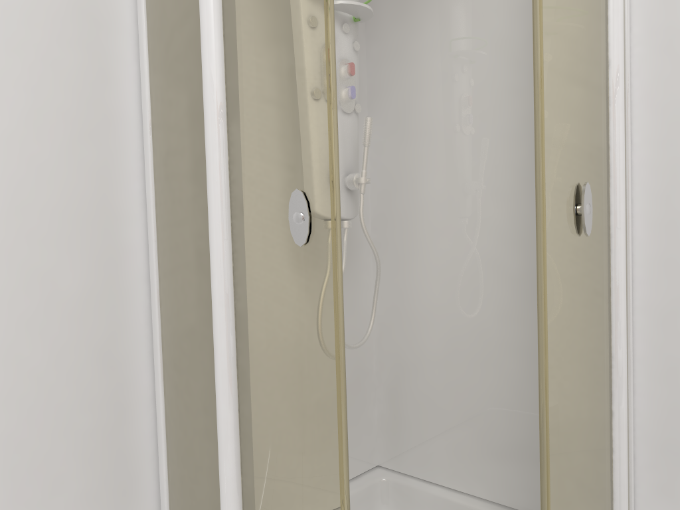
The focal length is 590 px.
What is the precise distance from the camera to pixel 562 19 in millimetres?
1155

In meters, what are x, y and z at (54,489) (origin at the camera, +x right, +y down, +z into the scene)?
(-0.63, 0.52, 1.30)

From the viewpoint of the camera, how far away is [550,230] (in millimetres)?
1154

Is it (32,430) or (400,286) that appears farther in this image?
(400,286)

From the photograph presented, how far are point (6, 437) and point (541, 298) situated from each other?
1.13 m

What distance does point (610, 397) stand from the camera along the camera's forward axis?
1312 millimetres

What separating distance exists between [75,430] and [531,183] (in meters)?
1.33

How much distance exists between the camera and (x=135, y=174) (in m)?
1.44

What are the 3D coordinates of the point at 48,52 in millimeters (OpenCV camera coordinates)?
(-638, -443, 1287)

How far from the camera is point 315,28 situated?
43.3 inches

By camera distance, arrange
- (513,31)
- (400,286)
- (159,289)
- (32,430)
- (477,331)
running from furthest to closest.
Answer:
1. (400,286)
2. (477,331)
3. (513,31)
4. (159,289)
5. (32,430)

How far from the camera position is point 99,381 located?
4.52ft

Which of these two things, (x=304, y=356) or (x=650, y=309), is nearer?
(x=304, y=356)

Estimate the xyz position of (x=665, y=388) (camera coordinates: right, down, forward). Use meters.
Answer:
(0.82, 0.34, 1.48)

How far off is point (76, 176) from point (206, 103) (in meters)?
0.39

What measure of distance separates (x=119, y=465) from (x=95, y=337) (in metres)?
0.32

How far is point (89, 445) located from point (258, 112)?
0.86 m

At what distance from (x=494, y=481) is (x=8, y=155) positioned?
1580mm

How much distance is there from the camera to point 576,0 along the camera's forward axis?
3.85 ft

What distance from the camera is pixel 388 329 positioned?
2.05 m

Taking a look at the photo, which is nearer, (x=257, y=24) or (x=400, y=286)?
(x=257, y=24)

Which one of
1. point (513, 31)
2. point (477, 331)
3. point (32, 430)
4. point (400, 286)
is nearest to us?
point (32, 430)

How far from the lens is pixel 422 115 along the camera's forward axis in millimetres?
1905
